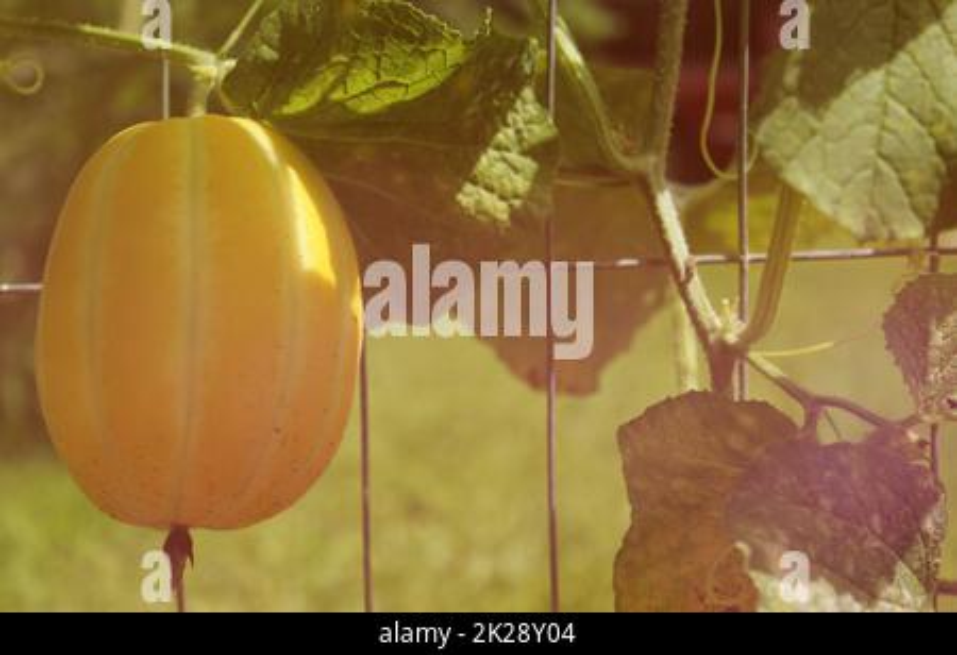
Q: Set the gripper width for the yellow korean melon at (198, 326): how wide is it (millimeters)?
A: roughly 90 mm
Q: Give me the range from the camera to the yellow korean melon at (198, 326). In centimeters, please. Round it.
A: 69 cm, roughly.
